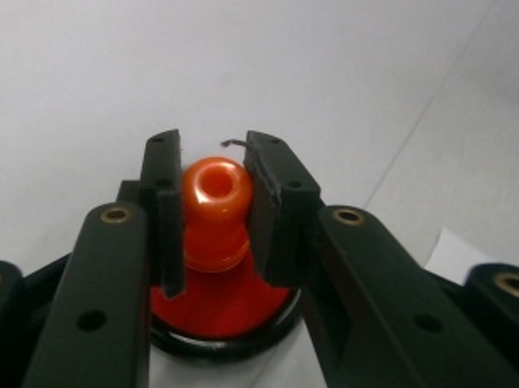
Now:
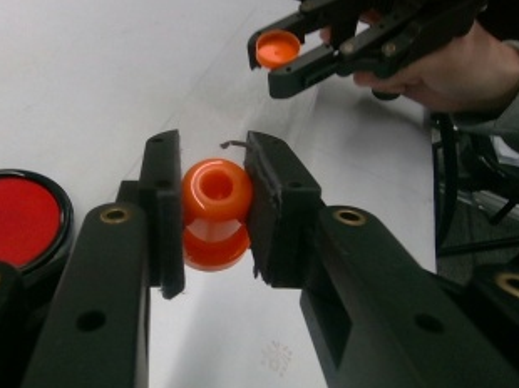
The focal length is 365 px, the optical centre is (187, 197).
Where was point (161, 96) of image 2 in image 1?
[407, 72]
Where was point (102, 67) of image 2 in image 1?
[318, 29]
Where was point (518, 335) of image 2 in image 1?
on the gripper
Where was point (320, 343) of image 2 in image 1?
on the gripper
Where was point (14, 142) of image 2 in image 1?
[211, 126]
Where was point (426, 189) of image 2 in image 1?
out of view
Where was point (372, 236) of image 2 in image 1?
on the gripper
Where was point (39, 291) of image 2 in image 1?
on the gripper
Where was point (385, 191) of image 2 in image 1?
out of view
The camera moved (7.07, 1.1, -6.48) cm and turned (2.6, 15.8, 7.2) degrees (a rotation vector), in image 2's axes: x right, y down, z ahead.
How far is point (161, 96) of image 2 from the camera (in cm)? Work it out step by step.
In image 1: (407, 72)
Lens distortion: small
Without the rotation = (407, 72) rotated by (-2.6, -15.8, -7.2) degrees = (271, 85)
Shift in x = 271 − 161 = 110 px
Pixels from centre = 271 − 187 = 84 px
Depth = (focal length × move right − pixels from centre × move ahead) / shift = (365 × 7.07 − 84 × (-6.48)) / 110 = (2580.55 − (-544.32)) / 110 = 3124.87 / 110 = 28.4 cm
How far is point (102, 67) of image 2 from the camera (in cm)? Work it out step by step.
In image 1: (318, 29)
Lens distortion: small
Without the rotation = (318, 29) rotated by (-2.6, -15.8, -7.2) degrees = (192, 48)
Shift in x = 192 − 102 = 90 px
Pixels from centre = 192 − 187 = 5 px
Depth = (focal length × move right − pixels from centre × move ahead) / shift = (365 × 7.07 − 5 × (-6.48)) / 90 = (2580.55 − (-32.4)) / 90 = 2612.95 / 90 = 29.0 cm
